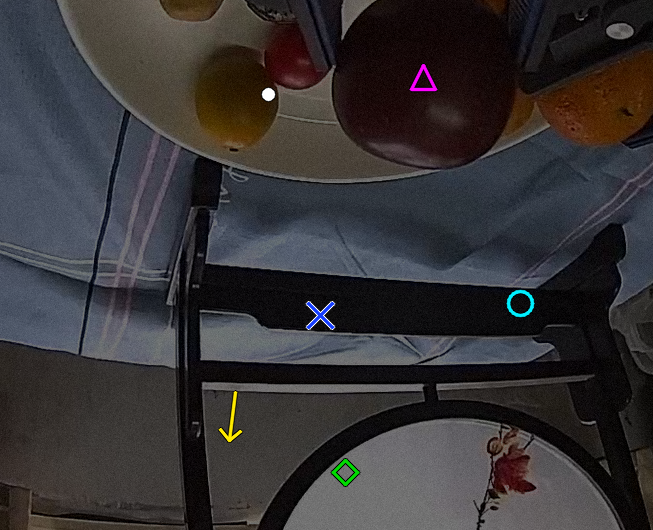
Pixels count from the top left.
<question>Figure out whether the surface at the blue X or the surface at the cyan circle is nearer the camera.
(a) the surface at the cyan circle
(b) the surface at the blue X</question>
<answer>b</answer>
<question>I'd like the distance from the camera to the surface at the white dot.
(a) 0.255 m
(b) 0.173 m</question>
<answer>a</answer>
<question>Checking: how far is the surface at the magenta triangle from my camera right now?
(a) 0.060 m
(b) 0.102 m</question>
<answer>b</answer>
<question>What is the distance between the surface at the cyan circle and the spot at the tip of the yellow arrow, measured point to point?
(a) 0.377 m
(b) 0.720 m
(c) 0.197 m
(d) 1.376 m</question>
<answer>b</answer>
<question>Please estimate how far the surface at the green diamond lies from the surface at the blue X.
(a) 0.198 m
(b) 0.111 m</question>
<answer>b</answer>
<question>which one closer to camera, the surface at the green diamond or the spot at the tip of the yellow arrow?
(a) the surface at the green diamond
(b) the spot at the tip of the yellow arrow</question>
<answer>a</answer>
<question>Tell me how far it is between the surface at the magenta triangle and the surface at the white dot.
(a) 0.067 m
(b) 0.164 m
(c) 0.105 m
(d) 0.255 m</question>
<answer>b</answer>
